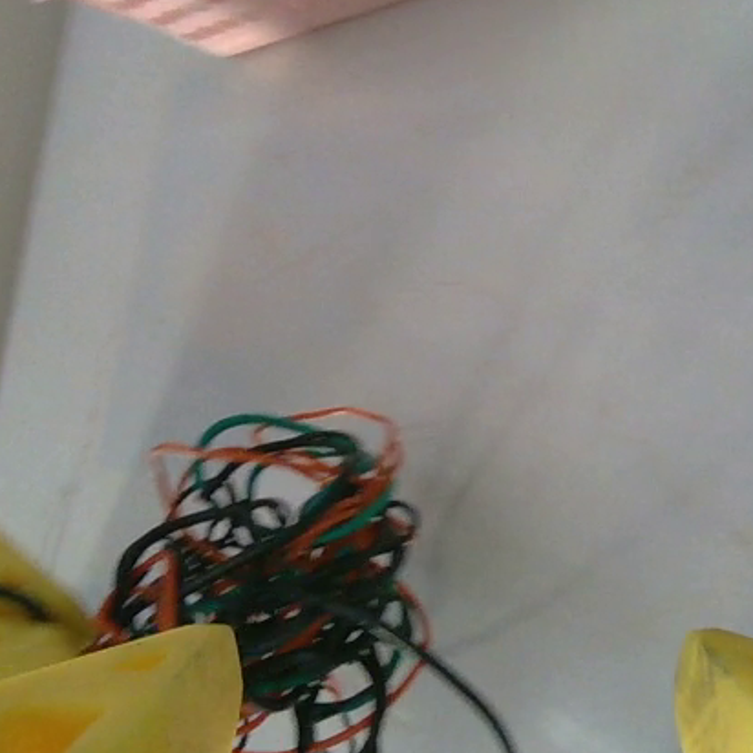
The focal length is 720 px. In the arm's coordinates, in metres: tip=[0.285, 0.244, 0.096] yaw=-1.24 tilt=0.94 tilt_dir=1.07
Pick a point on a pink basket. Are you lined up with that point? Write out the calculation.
Pink basket: pixel (225, 10)
Going straight down, the gripper lands at: (723, 609)
Gap right in the picture: about -0.168 m
Gap up in the picture: about 0.217 m
Picture right, in the arm's axes = (cos(yaw), sin(yaw)) = (cos(-1.24), sin(-1.24)) = (0.325, -0.946)
Picture up, in the arm's axes = (-sin(yaw), cos(yaw)) = (0.946, 0.325)
Move = gap right * picture right + gap up * picture up = -0.168 * (0.325, -0.946) + 0.217 * (0.946, 0.325) = (0.151, 0.229) m
Goal = tip + move = (0.285, 0.244) + (0.151, 0.229) = (0.436, 0.473) m
Length of the move = sqrt(0.151^2 + 0.229^2) = 0.274 m
Lined up (within 0.02 m)? 0.274 >= 0.02, so no
